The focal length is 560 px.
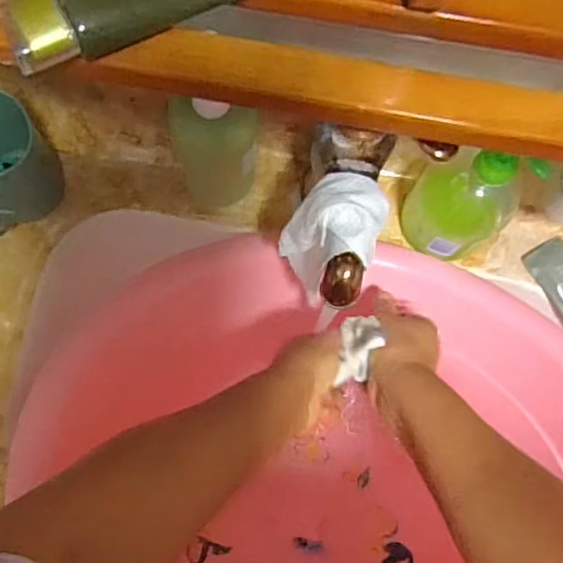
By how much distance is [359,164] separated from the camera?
0.442 meters

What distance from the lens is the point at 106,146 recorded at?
585 mm

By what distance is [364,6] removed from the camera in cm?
31.8

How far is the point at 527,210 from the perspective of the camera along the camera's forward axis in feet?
1.891

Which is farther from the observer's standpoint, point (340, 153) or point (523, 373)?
point (523, 373)

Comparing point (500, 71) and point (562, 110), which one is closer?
point (562, 110)

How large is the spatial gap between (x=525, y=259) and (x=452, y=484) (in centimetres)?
31.2

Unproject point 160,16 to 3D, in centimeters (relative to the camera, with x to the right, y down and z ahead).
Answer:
(-6.1, -12.8, 28.8)

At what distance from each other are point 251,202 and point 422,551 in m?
0.382

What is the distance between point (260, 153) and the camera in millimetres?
606

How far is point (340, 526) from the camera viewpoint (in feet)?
1.724

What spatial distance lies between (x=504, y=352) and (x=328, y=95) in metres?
0.324

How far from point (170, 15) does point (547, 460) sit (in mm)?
444

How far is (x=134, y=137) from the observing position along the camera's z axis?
59.1 centimetres

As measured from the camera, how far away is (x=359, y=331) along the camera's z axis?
46.6cm

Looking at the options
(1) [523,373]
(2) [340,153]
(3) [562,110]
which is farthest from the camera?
(1) [523,373]

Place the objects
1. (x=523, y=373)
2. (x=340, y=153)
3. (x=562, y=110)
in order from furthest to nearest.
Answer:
(x=523, y=373)
(x=340, y=153)
(x=562, y=110)

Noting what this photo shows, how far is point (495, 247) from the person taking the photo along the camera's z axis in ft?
1.947

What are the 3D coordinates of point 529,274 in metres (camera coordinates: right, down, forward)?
(0.245, -0.002, 0.585)

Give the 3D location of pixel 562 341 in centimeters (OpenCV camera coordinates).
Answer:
(23.9, 5.6, 49.9)

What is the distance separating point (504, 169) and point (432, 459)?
0.236 metres

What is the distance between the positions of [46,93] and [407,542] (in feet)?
1.843
